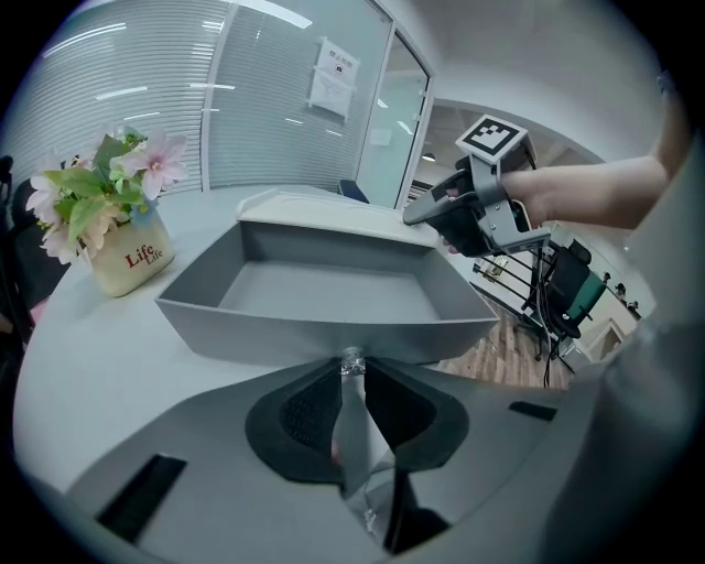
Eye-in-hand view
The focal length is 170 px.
Is pixel column 218, row 176 set back farther from the camera than pixel column 468, row 201? (Y/N)
Y
How far is pixel column 367, row 132 beyond pixel column 373, row 289 as seen from the camera? (in cm)
Roughly 89 cm
What's farther from the viewpoint: pixel column 232, row 170 or pixel column 326, row 212?
Pixel column 232, row 170
Work out how far pixel column 415, row 236 is from the camera's viewpoint. (in cm)
Roughly 20 cm
distance from pixel column 232, row 170 to pixel column 218, row 176? (in cm)
Roughly 8 cm
